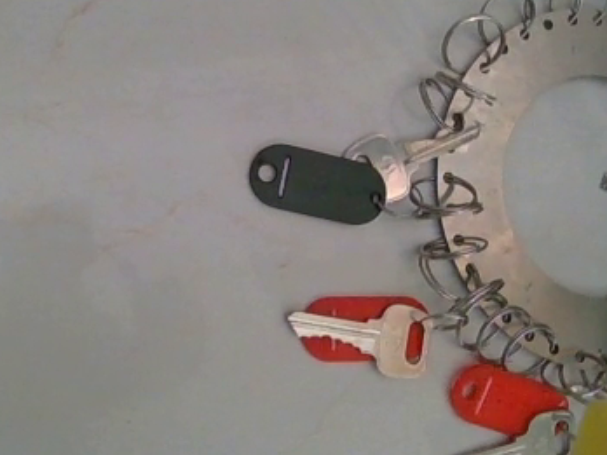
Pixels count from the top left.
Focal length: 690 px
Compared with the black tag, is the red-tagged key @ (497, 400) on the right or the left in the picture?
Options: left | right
right
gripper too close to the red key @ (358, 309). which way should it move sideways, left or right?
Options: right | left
left
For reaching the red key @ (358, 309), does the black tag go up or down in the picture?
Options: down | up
down
